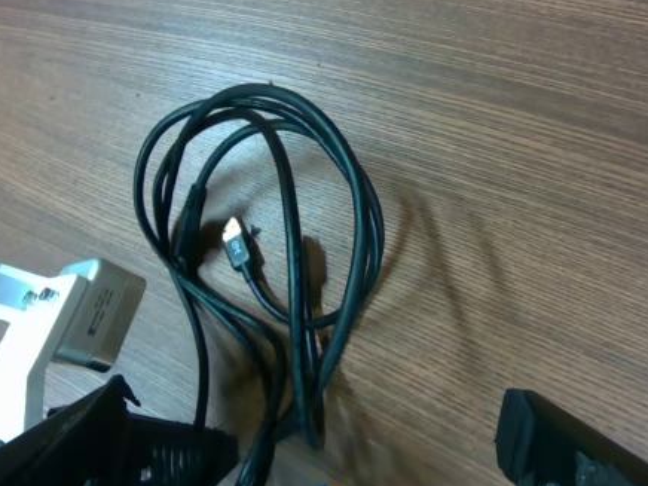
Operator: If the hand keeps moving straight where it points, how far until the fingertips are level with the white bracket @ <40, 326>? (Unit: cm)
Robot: 7.8 cm.
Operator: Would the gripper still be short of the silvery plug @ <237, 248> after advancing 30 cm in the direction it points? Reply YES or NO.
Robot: NO.
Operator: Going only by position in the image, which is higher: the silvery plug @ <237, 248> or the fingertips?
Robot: The silvery plug @ <237, 248>.
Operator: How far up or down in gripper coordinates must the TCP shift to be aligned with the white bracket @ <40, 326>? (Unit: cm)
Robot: 3.6 cm down.
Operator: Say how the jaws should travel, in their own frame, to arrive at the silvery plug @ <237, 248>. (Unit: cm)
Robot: 4.9 cm to the left, 5.2 cm down and 17.8 cm forward.
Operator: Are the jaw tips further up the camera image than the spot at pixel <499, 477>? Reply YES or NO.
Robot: YES.
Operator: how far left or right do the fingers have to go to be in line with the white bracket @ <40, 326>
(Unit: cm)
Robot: 10.6 cm to the left.
